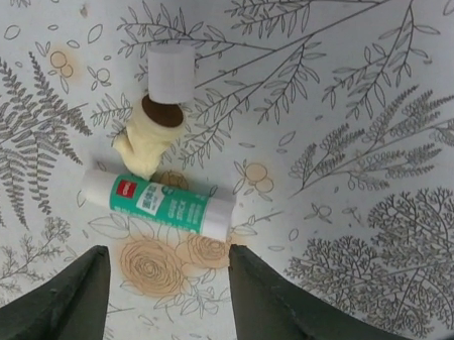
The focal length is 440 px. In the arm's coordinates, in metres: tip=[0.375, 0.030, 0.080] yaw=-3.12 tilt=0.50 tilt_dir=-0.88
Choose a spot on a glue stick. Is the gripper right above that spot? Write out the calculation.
Glue stick: at (158, 203)
Spot straight below the gripper: (219, 169)
Offset right in the picture ~ -0.024 m
Offset up in the picture ~ -0.013 m
Picture right, in the arm's axes = (cos(yaw), sin(yaw)) = (cos(-3.12), sin(-3.12)) = (-1.000, -0.022)
Picture up, in the arm's axes = (-sin(yaw), cos(yaw)) = (0.022, -1.000)
Move = offset right * picture right + offset up * picture up = -0.024 * (-1.000, -0.022) + (-0.013) * (0.022, -1.000) = (0.024, 0.014) m
Target = tip + move = (0.375, 0.030) + (0.024, 0.014) = (0.399, 0.044) m
Distance to move = sqrt(0.024**2 + 0.014**2) = 0.028 m
Lined up (within 0.02 m)? 0.028 >= 0.02, so no
